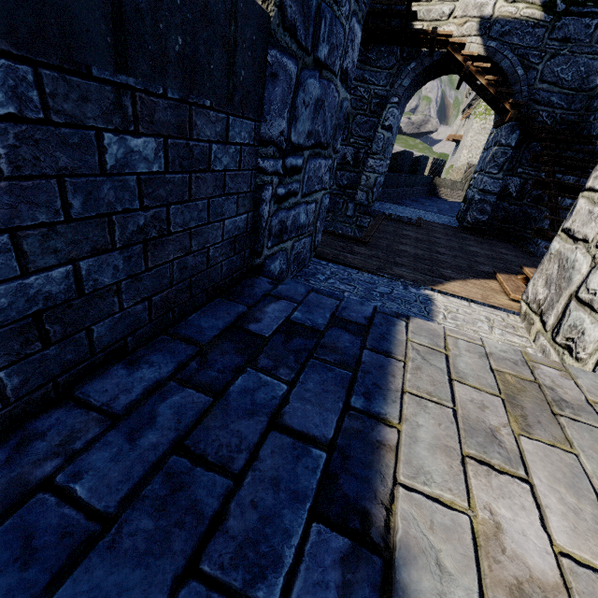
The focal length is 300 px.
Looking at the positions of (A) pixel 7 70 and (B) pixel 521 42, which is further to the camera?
(B) pixel 521 42

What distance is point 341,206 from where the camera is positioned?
10.0m

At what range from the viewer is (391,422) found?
141cm

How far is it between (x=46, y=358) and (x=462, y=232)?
9.49 meters

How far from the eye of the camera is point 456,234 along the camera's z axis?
26.6 feet

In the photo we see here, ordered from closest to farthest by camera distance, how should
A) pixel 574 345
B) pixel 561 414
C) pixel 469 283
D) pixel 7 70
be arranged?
pixel 7 70 → pixel 561 414 → pixel 574 345 → pixel 469 283

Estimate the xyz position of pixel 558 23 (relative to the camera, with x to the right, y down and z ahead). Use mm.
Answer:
(5881, -6241, 6781)

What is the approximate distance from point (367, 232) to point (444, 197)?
14668mm

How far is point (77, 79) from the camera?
95cm

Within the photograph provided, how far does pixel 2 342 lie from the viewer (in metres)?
0.98

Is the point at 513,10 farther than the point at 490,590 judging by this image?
Yes

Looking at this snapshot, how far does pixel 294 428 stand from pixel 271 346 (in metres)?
0.56

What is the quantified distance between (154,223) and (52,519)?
45.1 inches

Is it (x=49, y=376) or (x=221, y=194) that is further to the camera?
(x=221, y=194)

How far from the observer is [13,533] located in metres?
0.82

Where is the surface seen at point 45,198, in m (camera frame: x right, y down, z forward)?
(-0.82, -0.33, 0.97)

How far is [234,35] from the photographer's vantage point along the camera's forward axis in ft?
5.08

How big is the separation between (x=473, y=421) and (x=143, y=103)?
6.68ft

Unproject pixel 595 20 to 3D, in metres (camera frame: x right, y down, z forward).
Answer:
(6.52, -6.13, 6.57)

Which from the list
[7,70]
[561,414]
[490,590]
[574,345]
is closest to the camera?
[7,70]

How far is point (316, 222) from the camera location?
13.1 feet

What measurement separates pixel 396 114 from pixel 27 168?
31.9 ft

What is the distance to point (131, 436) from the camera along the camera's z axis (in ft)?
3.65
